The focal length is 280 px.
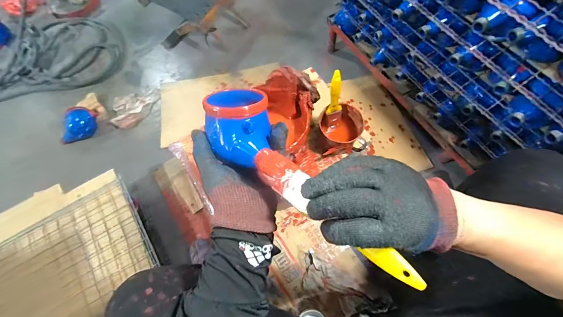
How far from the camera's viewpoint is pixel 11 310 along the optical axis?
0.666m

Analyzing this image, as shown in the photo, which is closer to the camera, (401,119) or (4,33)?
(401,119)

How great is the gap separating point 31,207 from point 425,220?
3.210ft

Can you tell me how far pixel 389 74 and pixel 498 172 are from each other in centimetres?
54.9

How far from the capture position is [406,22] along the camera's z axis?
27.73 inches

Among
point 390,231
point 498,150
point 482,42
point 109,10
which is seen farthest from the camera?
point 109,10

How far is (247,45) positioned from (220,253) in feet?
3.189

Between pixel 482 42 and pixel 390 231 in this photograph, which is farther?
pixel 482 42

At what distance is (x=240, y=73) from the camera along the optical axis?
103.0 centimetres

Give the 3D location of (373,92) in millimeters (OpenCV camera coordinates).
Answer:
(320, -230, 982)

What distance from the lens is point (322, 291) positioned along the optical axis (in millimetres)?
729

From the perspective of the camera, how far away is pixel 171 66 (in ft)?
3.561

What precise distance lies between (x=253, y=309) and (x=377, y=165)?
0.189m

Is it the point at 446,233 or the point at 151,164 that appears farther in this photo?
the point at 151,164

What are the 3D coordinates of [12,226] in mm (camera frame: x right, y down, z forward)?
(-730, 185, 748)

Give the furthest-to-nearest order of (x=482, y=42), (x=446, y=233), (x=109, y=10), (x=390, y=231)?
(x=109, y=10) → (x=482, y=42) → (x=446, y=233) → (x=390, y=231)

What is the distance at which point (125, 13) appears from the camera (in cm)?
118.4

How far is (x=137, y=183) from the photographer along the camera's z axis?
2.868 feet

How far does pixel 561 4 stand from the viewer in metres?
0.452

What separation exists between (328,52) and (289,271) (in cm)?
76.8

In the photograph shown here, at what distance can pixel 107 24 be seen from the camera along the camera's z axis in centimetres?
115.2

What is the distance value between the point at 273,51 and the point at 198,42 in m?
0.311

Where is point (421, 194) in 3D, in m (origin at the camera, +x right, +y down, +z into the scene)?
(0.120, 0.031, 0.243)
